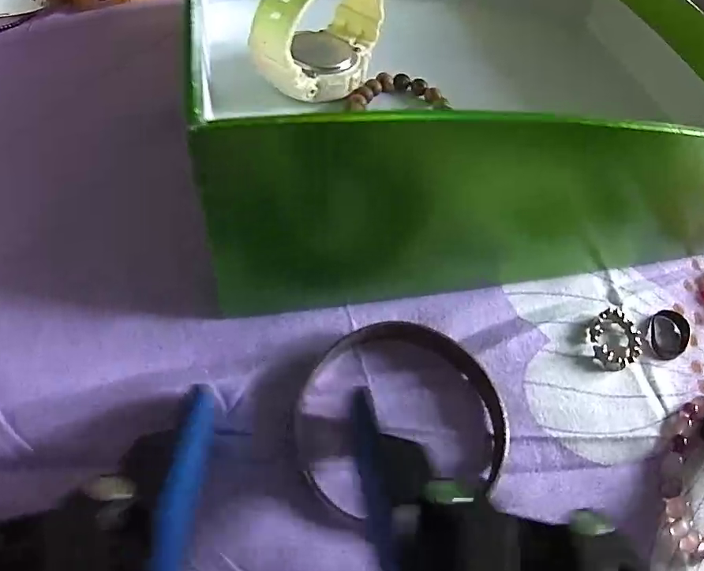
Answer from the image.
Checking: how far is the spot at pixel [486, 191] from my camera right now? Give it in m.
Close to 0.112 m.
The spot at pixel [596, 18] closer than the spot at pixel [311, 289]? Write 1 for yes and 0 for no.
0
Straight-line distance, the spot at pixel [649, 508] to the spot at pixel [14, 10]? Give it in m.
Roughly 0.349 m in a straight line.
